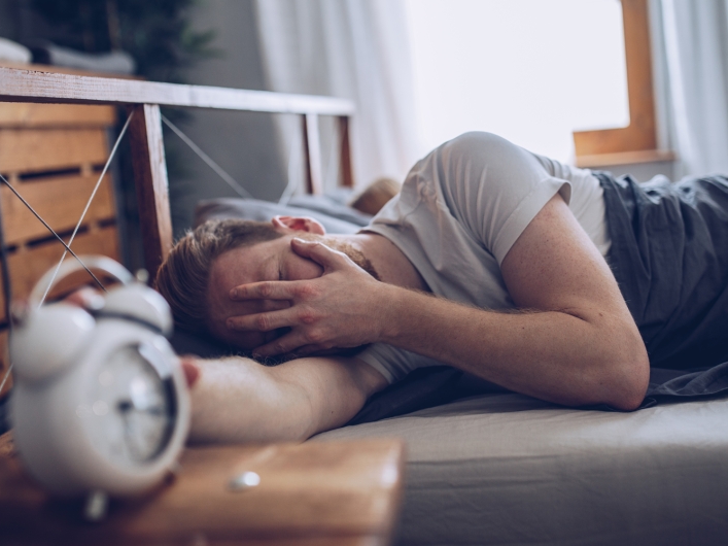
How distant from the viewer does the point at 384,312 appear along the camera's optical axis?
92cm

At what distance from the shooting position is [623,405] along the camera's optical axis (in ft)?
2.89

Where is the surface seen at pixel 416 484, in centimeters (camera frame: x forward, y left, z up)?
(80, -6, -25)

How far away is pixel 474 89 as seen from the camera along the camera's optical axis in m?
2.89

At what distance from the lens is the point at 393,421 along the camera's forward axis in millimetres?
935

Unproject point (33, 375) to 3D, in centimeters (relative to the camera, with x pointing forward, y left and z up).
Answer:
(43, 21, -7)

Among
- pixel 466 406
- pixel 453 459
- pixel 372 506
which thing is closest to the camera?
pixel 372 506

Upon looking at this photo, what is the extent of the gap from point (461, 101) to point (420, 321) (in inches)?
85.9

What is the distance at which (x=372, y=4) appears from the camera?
9.25 feet

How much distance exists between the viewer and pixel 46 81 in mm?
824

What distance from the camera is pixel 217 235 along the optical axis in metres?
1.03

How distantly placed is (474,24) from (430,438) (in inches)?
95.1

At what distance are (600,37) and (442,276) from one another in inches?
85.1

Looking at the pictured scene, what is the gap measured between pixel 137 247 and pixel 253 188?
2.02 ft

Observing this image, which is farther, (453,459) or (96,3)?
(96,3)

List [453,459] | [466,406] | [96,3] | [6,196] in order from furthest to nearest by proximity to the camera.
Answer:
1. [96,3]
2. [6,196]
3. [466,406]
4. [453,459]

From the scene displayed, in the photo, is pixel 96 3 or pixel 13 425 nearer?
pixel 13 425

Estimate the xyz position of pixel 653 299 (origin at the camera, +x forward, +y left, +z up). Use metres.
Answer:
(1.11, -0.48, -0.04)

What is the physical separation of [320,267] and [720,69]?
7.61 ft

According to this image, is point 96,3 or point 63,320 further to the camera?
point 96,3

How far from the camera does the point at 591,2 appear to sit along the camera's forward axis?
9.24ft

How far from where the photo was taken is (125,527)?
435 millimetres

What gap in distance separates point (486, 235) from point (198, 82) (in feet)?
8.06
